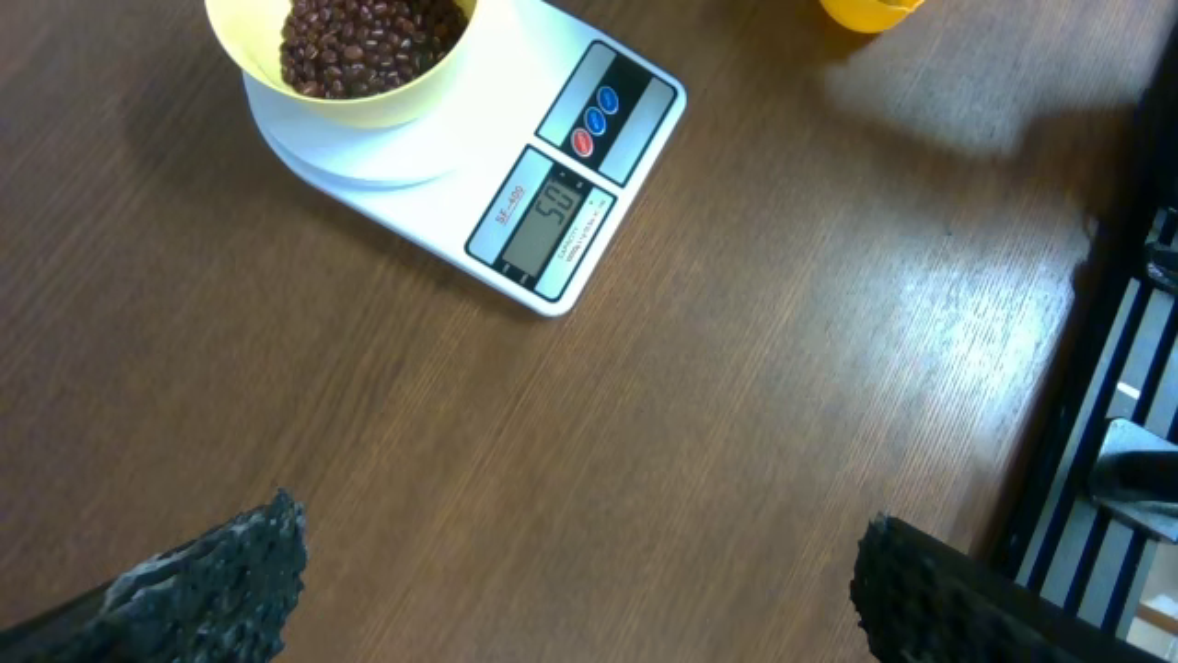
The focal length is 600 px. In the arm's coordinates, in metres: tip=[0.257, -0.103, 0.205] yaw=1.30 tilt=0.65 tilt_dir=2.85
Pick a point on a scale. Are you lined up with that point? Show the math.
Scale: pixel (501, 181)
Spot straight below the gripper: (579, 478)
Offset right in the image ~ -0.042 m
Offset up in the image ~ 0.151 m
Image right, in the arm's axes = (cos(yaw), sin(yaw)) = (cos(1.30), sin(1.30)) = (0.267, 0.964)
Image up, in the arm's axes = (-sin(yaw), cos(yaw)) = (-0.964, 0.267)
Move = offset right * image right + offset up * image up = -0.042 * (0.267, 0.964) + 0.151 * (-0.964, 0.267) = (-0.157, 0.000) m
Target = tip + move = (0.257, -0.103) + (-0.157, 0.000) = (0.100, -0.103) m
Length of the move = sqrt((-0.157)**2 + 0.000**2) = 0.157 m
Lined up (within 0.02 m)? 0.157 >= 0.02, so no
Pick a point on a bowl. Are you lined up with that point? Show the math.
Bowl: pixel (251, 43)
Spot straight below the gripper: (579, 478)
Offset right in the image ~ -0.152 m
Offset up in the image ~ 0.195 m
Image right, in the arm's axes = (cos(yaw), sin(yaw)) = (cos(1.30), sin(1.30)) = (0.267, 0.964)
Image up, in the arm's axes = (-sin(yaw), cos(yaw)) = (-0.964, 0.267)
Move = offset right * image right + offset up * image up = -0.152 * (0.267, 0.964) + 0.195 * (-0.964, 0.267) = (-0.229, -0.094) m
Target = tip + move = (0.257, -0.103) + (-0.229, -0.094) = (0.028, -0.197) m
Length of the move = sqrt((-0.229)**2 + (-0.094)**2) = 0.248 m
Lined up (within 0.02 m)? 0.248 >= 0.02, so no
